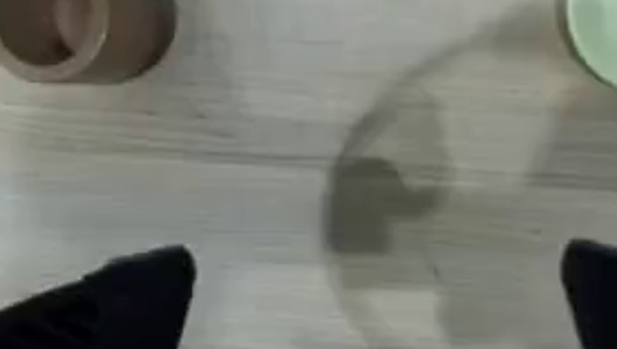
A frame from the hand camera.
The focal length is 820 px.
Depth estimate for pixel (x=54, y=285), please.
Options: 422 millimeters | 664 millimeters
422 millimeters
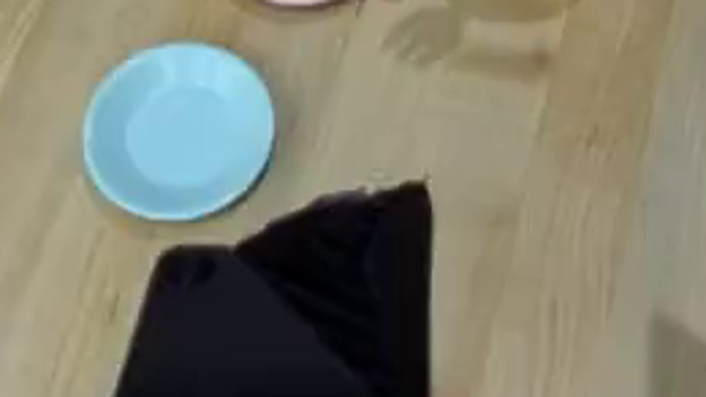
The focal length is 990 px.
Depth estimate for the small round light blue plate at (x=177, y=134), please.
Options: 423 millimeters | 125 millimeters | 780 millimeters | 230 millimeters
423 millimeters
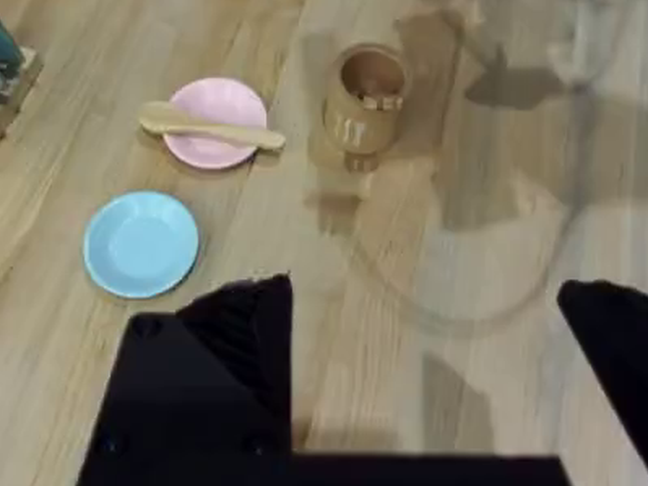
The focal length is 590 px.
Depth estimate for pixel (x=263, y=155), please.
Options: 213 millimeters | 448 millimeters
448 millimeters
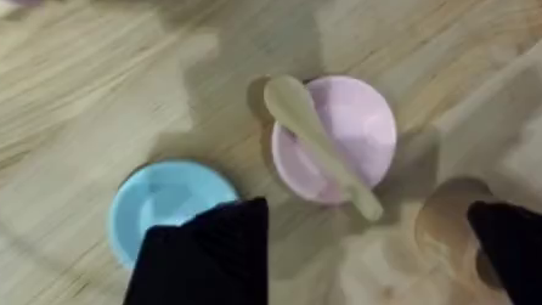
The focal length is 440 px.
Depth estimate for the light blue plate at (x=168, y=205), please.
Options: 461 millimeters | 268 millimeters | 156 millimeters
268 millimeters
